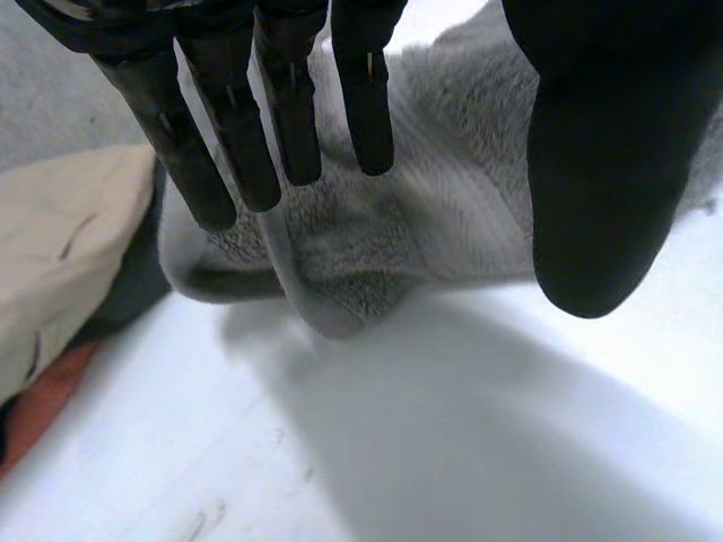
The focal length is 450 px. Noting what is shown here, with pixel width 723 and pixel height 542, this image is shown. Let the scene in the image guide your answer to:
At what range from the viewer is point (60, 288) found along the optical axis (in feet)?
0.769

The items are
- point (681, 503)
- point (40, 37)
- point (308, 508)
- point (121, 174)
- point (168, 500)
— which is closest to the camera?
point (681, 503)

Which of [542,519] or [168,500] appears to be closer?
[542,519]

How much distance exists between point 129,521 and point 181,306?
0.131m

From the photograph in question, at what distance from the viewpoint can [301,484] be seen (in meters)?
0.173

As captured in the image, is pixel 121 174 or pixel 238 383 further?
pixel 121 174

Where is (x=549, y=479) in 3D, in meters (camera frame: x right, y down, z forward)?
(0.062, 0.068, 0.146)

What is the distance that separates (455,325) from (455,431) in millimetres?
47

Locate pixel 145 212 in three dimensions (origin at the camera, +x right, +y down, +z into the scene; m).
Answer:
(-0.151, -0.043, 0.306)

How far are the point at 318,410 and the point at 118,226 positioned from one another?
185 mm

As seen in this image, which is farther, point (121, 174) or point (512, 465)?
point (121, 174)

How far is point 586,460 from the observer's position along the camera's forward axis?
0.146 metres

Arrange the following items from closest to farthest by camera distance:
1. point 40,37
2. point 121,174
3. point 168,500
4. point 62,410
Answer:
point 168,500, point 62,410, point 121,174, point 40,37

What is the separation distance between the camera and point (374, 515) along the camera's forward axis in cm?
15.5

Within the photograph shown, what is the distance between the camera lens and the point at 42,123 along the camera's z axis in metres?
0.557

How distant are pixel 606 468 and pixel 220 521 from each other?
14.5 centimetres

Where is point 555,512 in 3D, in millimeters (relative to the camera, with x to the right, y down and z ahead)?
(61, 76, 140)

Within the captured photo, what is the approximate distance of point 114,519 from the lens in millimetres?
199

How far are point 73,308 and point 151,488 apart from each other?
0.365 ft

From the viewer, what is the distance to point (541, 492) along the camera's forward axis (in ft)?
0.473

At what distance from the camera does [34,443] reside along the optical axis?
260 mm

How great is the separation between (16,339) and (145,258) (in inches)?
3.82

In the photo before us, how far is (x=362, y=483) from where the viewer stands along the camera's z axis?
164mm
